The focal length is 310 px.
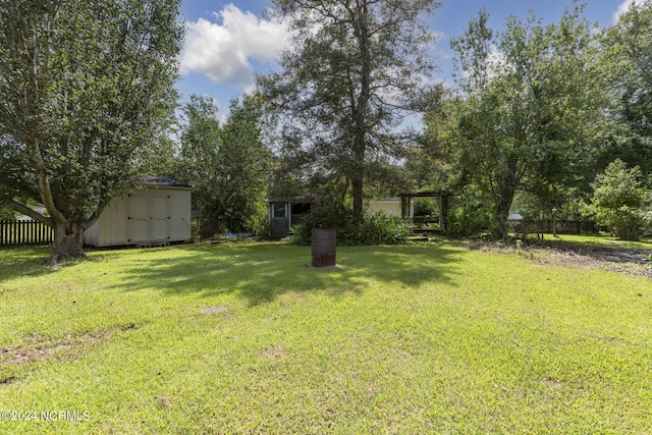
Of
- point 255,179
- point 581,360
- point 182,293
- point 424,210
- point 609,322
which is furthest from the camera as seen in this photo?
point 424,210

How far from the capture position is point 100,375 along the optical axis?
246 cm

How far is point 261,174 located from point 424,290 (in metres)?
12.4

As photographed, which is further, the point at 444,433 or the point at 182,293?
the point at 182,293

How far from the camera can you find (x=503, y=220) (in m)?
12.3

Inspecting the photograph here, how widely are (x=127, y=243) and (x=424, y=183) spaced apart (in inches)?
466

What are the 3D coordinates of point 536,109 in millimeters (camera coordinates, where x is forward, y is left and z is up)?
(10945, -7469, 3834)

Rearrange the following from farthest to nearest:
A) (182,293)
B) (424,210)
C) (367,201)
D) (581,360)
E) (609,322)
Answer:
(424,210), (367,201), (182,293), (609,322), (581,360)

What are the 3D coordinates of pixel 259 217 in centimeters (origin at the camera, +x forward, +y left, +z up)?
(1691, 366, 0)

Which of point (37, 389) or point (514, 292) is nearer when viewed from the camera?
point (37, 389)

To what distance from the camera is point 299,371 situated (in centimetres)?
254

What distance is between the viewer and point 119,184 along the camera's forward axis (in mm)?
9008

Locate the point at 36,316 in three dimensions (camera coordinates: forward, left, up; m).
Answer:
(3.70, 3.48, -1.19)

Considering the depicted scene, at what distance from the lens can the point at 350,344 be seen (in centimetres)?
302

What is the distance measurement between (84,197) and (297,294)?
7.25m

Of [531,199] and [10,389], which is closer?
[10,389]

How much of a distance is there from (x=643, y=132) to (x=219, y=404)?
26433mm

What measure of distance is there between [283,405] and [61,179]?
361 inches

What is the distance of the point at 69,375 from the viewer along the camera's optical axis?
8.05ft

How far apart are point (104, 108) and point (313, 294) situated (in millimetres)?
7819

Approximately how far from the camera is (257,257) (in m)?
8.66

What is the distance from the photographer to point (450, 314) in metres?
3.87

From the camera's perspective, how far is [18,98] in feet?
21.3
